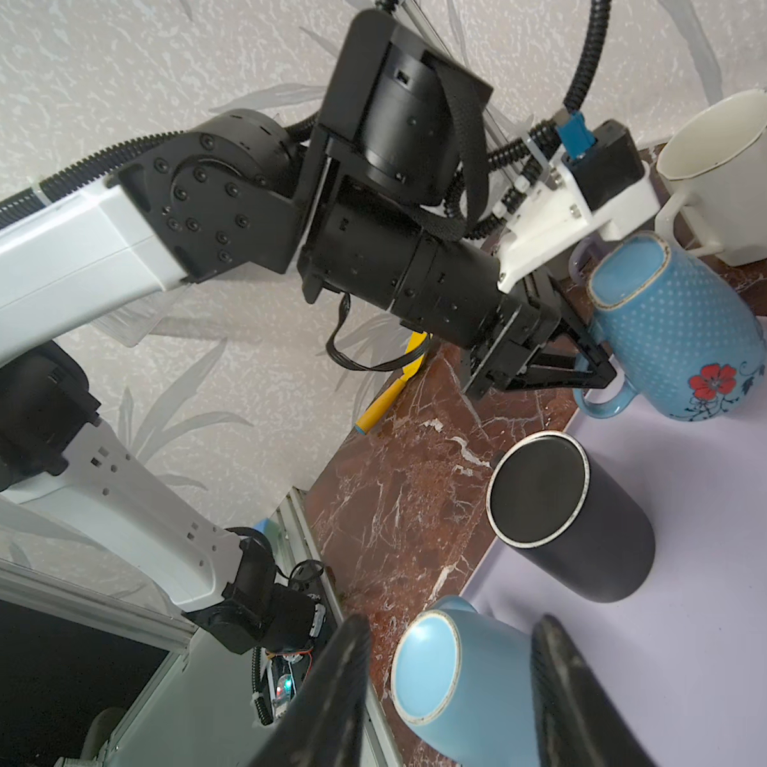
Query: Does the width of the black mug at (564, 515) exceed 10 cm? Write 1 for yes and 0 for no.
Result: 0
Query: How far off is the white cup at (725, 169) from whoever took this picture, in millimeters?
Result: roughly 317 mm
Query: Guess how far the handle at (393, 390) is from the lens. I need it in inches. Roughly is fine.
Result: roughly 28 in
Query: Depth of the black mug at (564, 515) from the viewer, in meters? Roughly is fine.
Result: roughly 0.26 m
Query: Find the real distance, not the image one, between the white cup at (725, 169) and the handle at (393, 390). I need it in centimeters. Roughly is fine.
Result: roughly 51 cm
